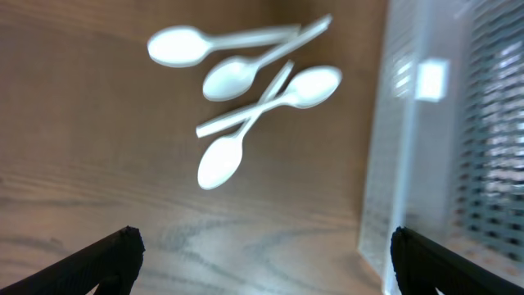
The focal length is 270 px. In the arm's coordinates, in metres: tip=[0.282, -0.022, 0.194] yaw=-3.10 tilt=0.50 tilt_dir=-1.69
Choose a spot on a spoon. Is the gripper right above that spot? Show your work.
Spoon: at (230, 78)
Going straight down, the gripper lands at: (245, 184)
Offset right in the image: about -0.018 m
Offset up in the image: about 0.117 m
Image right, in the arm's axes = (cos(yaw), sin(yaw)) = (cos(-3.10), sin(-3.10)) = (-0.999, -0.042)
Image up, in the arm's axes = (-sin(yaw), cos(yaw)) = (0.042, -0.999)
Move = offset right * image right + offset up * image up = -0.018 * (-0.999, -0.042) + 0.117 * (0.042, -0.999) = (0.023, -0.116) m
New position = tip + move = (0.282, -0.022) + (0.023, -0.116) = (0.305, -0.138) m
Distance to move = sqrt(0.023^2 + (-0.116)^2) = 0.118 m
Lined up (within 0.02 m)? 0.118 >= 0.02, so no
